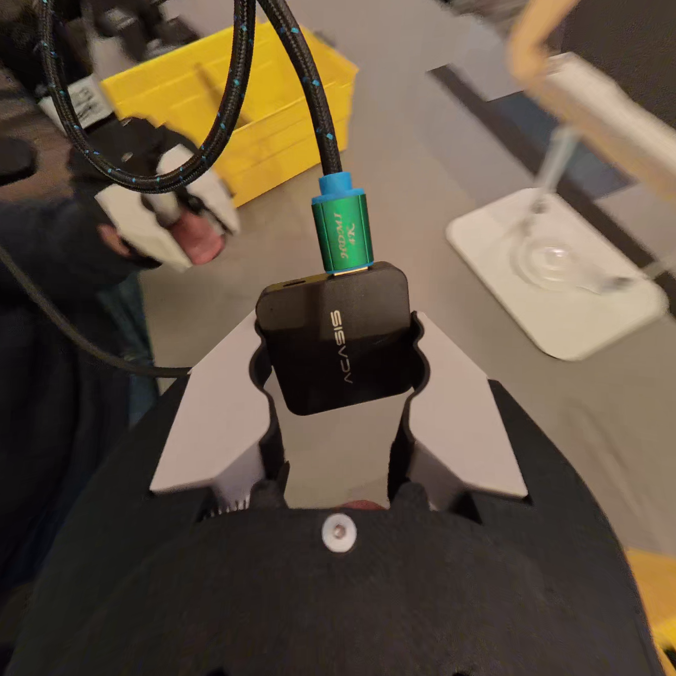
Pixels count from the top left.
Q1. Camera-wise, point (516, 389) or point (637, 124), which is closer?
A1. Point (637, 124)

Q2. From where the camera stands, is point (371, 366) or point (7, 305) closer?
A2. Point (371, 366)

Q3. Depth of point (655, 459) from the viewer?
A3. Roughly 27.6 centimeters

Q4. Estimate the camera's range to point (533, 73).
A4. Roughly 24.8 centimeters

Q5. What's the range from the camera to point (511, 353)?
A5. Roughly 32.3 centimeters

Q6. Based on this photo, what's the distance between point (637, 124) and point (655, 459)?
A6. Roughly 29.6 centimeters

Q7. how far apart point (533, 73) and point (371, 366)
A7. Roughly 31.6 centimeters

